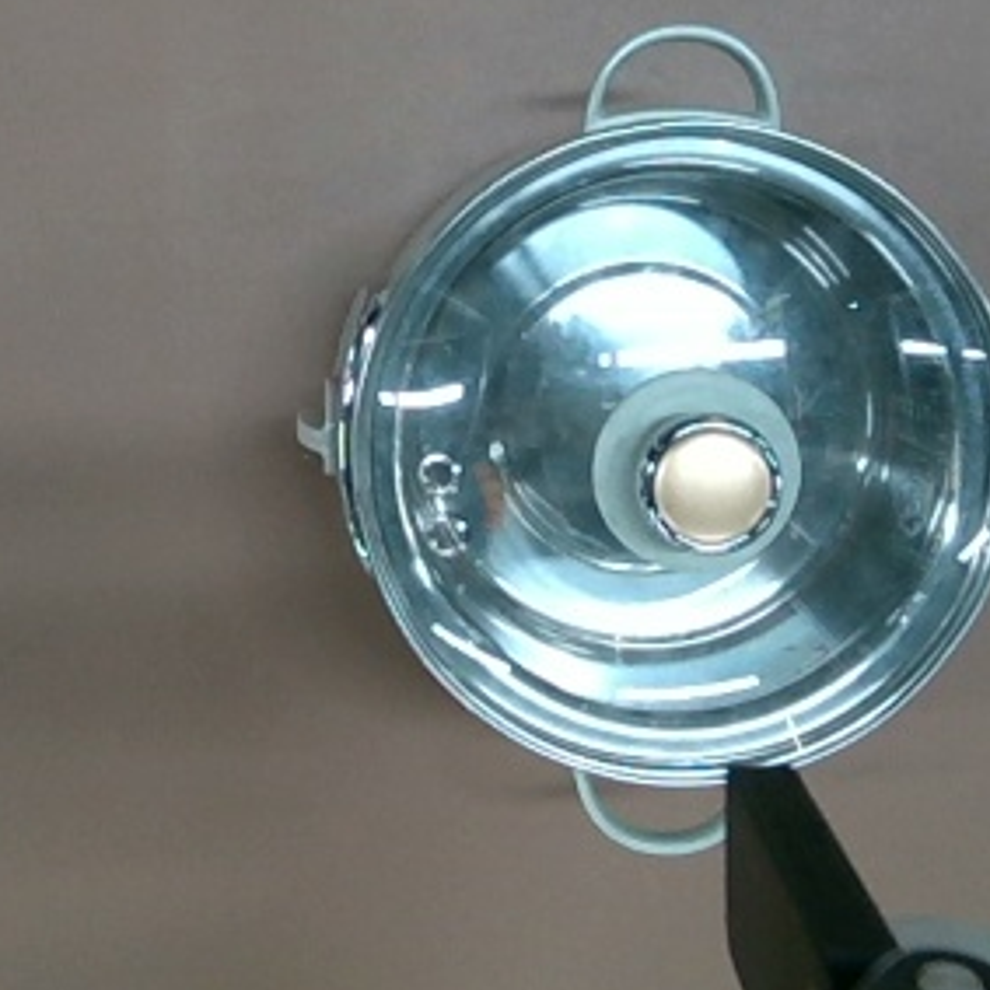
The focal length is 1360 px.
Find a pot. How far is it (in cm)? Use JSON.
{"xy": [669, 435], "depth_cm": 44.0}
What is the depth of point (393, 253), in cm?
61.4
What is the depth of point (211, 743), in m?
0.628
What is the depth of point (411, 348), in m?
0.502
